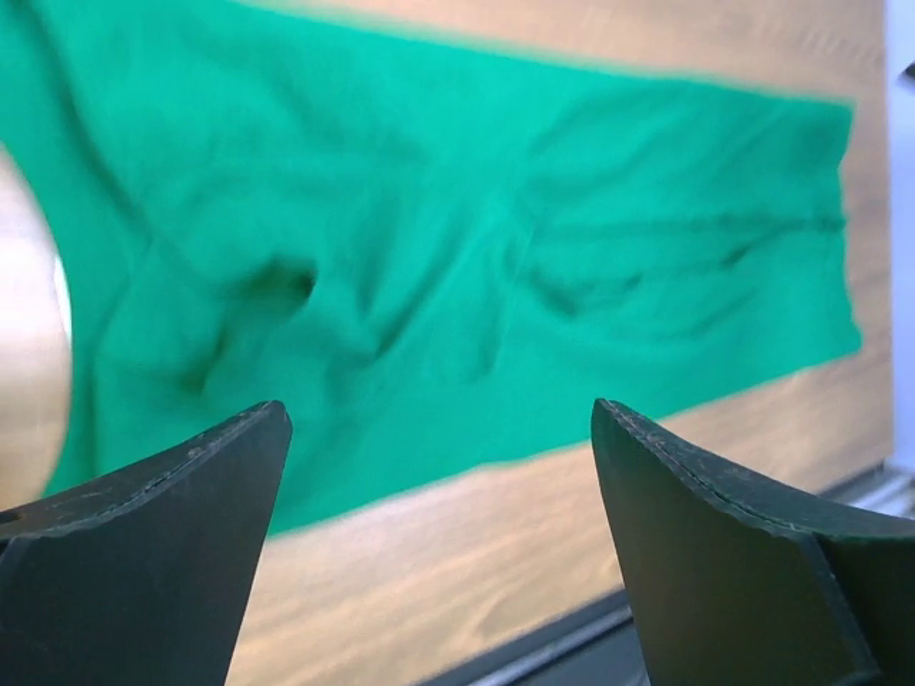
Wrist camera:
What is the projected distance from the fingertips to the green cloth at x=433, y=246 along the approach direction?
14.5 cm forward.
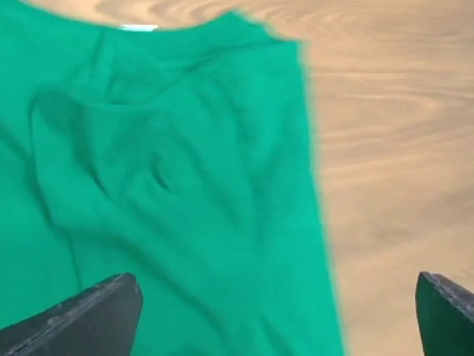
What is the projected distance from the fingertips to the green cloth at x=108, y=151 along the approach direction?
14.9 cm forward.
